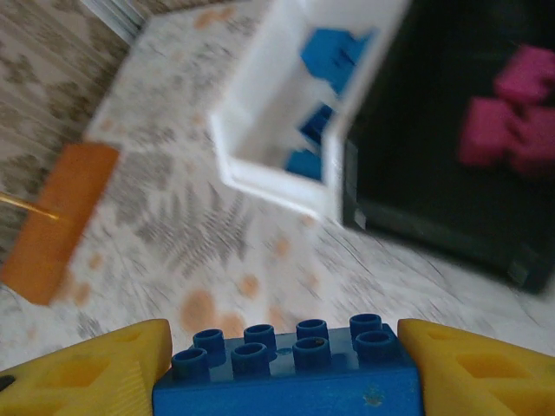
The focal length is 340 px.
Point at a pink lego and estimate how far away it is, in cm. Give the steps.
Location: (486, 139)
Opposite edges: (484, 166), (494, 99)
Apparent size = √((494 - 484)² + (166 - 99)²) = 68 px
Physical size ≈ 4.3 cm
Depth = focal length × physical size / apparent size = 340 × 4.3 / 68 = 21.5 cm
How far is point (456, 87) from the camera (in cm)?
25.9
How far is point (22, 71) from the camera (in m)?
0.512
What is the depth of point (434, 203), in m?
0.236
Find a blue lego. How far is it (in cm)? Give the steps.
Location: (355, 370)
Opposite edges: (172, 364), (414, 364)
Apparent size = 414 - 172 = 242 px
Physical size ≈ 5.5 cm
Depth = focal length × physical size / apparent size = 340 × 5.5 / 242 = 7.7 cm
